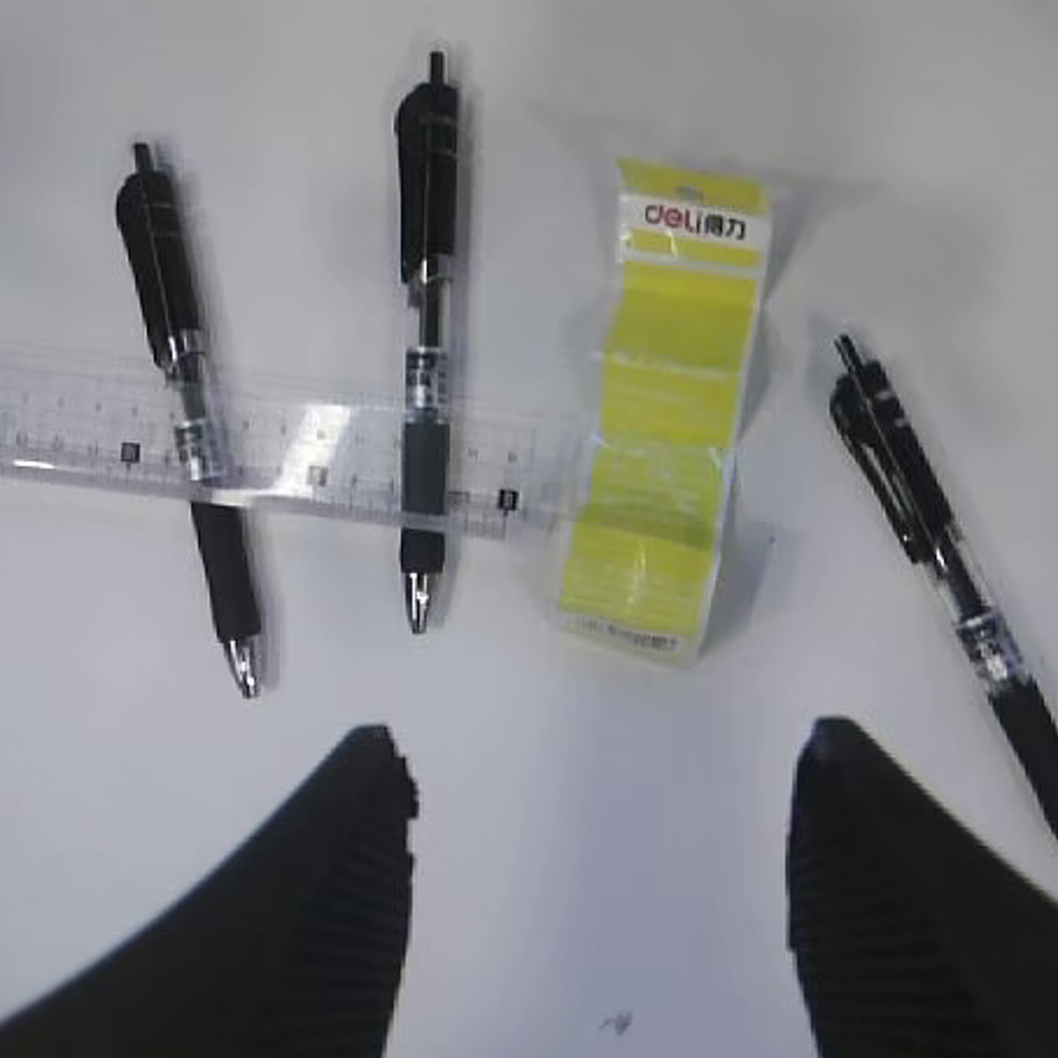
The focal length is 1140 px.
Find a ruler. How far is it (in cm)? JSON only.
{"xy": [71, 420], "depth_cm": 30.3}
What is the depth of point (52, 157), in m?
0.31
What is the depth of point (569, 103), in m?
0.30
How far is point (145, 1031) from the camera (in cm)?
6.7
